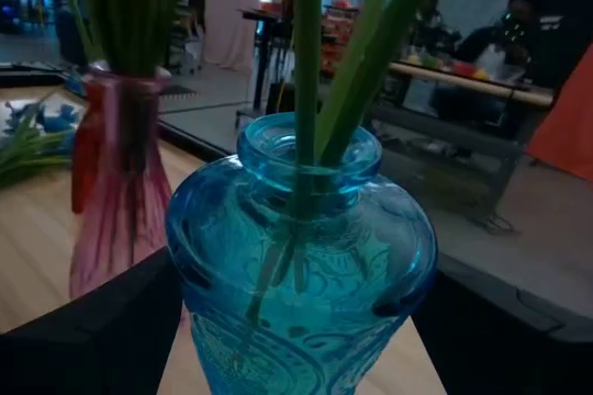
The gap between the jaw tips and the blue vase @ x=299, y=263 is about 3.4 centimetres.
